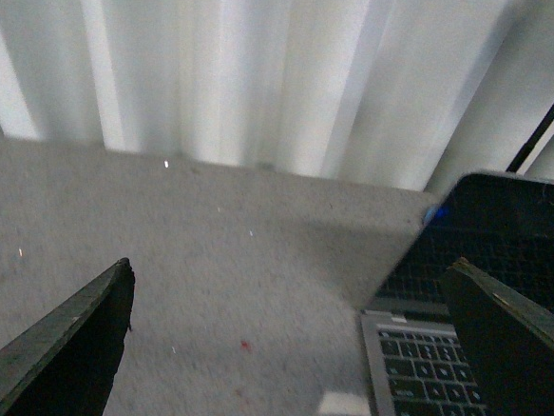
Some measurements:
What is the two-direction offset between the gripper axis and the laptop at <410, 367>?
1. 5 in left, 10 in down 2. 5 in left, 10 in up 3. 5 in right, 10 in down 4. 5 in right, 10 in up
3
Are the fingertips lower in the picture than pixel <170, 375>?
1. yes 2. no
2
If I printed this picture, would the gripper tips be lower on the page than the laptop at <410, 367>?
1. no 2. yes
1
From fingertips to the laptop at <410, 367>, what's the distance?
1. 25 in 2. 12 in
2
